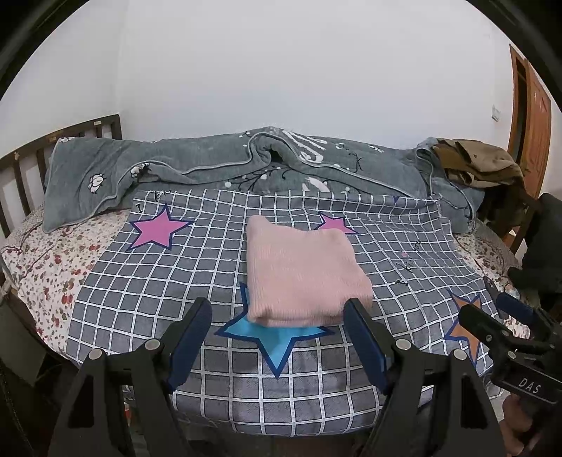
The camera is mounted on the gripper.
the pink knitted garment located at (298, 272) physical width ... 7.3 in
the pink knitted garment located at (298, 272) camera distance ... 12.7 in
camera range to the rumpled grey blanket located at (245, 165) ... 24.5 in
